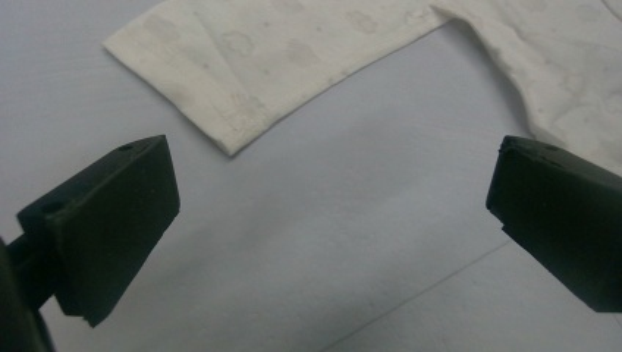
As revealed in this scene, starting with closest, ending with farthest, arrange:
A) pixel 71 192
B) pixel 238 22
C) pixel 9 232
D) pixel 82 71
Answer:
1. pixel 71 192
2. pixel 9 232
3. pixel 82 71
4. pixel 238 22

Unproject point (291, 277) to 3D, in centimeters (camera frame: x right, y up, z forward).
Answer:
(-0.8, -4.3, 13.3)

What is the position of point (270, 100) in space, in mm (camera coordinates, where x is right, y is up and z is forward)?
(-20, 38, 159)

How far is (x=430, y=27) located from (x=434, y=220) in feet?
0.388

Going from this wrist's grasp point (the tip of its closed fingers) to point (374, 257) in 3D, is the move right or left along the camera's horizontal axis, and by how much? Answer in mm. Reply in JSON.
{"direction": "right", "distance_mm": 24}

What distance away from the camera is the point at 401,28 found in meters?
0.186

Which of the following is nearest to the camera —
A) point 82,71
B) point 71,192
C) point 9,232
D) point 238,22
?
point 71,192

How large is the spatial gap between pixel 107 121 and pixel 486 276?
0.187 m

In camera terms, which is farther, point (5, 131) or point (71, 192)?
point (5, 131)

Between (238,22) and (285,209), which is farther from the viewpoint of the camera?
(238,22)

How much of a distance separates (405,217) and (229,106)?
0.099m

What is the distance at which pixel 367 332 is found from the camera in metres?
0.130

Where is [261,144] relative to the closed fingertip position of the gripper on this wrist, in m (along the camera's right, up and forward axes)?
(-0.028, 0.010, 0.043)

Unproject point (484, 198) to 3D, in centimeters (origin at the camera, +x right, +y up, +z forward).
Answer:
(8.7, -1.1, 15.8)

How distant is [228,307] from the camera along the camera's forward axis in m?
0.126

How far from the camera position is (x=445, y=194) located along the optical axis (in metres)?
0.156

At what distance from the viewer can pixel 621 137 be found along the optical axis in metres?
0.177

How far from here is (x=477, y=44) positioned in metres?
0.192

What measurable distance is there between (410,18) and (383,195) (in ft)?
0.375

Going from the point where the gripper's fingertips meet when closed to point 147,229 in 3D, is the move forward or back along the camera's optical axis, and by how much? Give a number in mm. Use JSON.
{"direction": "back", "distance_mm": 34}

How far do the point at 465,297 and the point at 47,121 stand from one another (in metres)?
0.202

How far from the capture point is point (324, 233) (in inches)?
5.56

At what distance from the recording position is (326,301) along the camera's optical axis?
0.132 meters

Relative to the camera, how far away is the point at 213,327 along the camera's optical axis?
123mm

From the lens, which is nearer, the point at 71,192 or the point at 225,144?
the point at 71,192

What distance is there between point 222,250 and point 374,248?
6.6 centimetres

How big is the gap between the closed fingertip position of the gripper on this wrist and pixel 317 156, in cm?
4.6
